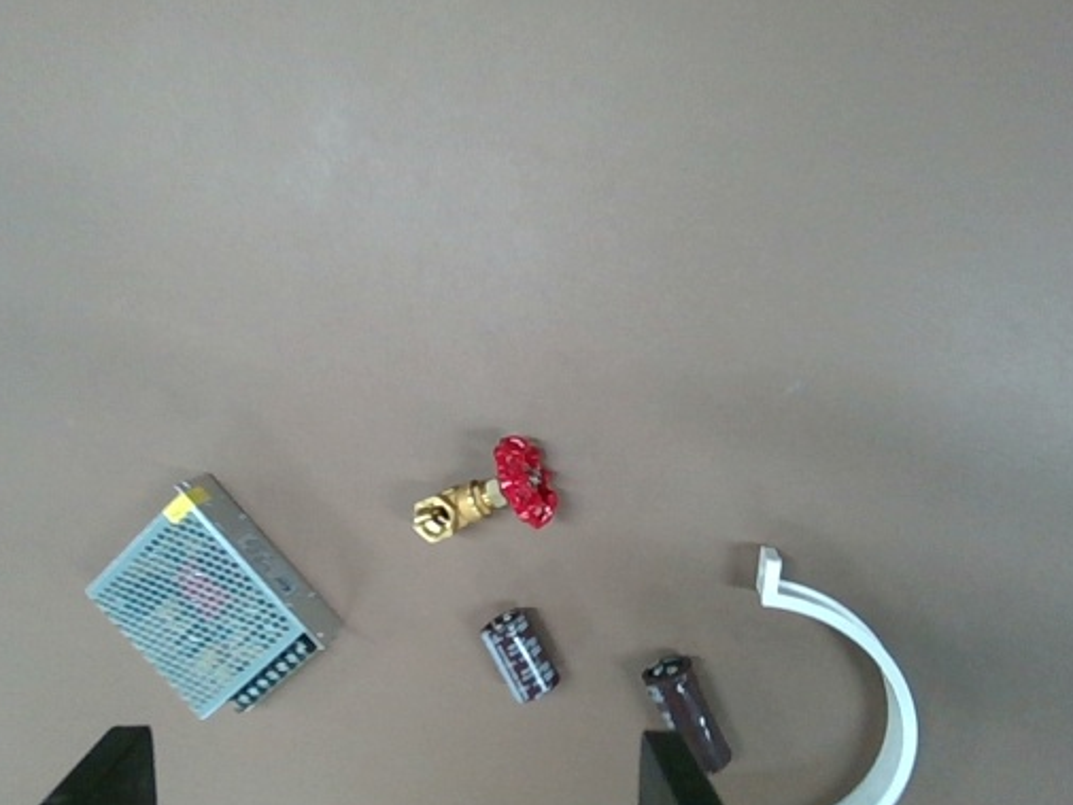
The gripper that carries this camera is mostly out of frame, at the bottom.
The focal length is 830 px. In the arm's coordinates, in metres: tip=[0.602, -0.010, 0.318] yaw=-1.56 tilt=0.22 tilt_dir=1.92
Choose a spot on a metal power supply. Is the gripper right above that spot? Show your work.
Metal power supply: at (202, 593)
Where the gripper would land: (539, 496)
Gap right in the picture ≈ -0.201 m
Gap up in the picture ≈ -0.066 m
Picture right, in the arm's axes = (cos(yaw), sin(yaw)) = (cos(-1.56), sin(-1.56)) = (0.011, -1.000)
Picture up, in the arm's axes = (-sin(yaw), cos(yaw)) = (1.000, 0.011)
Move = gap right × picture right + gap up × picture up = -0.201 × (0.011, -1.000) + (-0.066) × (1.000, 0.011) = (-0.068, 0.200) m
Target = tip + move = (0.602, -0.010) + (-0.068, 0.200) = (0.534, 0.190) m
Distance to move = √((-0.068)² + 0.200²) = 0.211 m
Lined up (within 0.02 m)? 0.211 ≥ 0.02, so no
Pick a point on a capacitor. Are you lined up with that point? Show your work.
Capacitor: at (670, 682)
Where the gripper would land: (539, 496)
Gap right in the picture ≈ 0.071 m
Gap up in the picture ≈ -0.107 m
Picture right, in the arm's axes = (cos(yaw), sin(yaw)) = (cos(-1.56), sin(-1.56)) = (0.011, -1.000)
Picture up, in the arm's axes = (-sin(yaw), cos(yaw)) = (1.000, 0.011)
Move = gap right × picture right + gap up × picture up = 0.071 × (0.011, -1.000) + (-0.107) × (1.000, 0.011) = (-0.106, -0.072) m
Target = tip + move = (0.602, -0.010) + (-0.106, -0.072) = (0.496, -0.082) m
Distance to move = √((-0.106)² + (-0.072)²) = 0.128 m
Lined up (within 0.02 m)? 0.128 ≥ 0.02, so no
